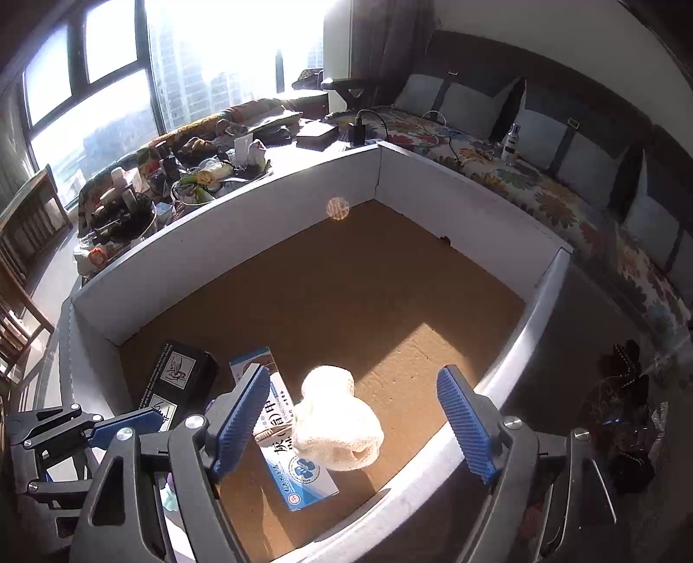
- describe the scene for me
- Two black grippers with blue ribbed pads reach over a large open box with white walls and a brown floor. Inside are a black box, a blue-and-white carton and a bunched cream cloth. Behind it are a sunny window, a cluttered surface and a long sofa with grey cushions and a floral cover.
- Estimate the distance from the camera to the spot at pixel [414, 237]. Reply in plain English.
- It's 14 inches away.
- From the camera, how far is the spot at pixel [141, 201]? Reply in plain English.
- Approximately 18 inches.
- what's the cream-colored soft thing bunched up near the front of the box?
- a rolled or bunched cloth
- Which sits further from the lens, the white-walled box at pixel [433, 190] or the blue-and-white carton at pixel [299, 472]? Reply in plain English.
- That would be the white-walled box.
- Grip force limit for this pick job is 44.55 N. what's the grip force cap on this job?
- The grip force is capped at 44.55 N.
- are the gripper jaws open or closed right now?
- open
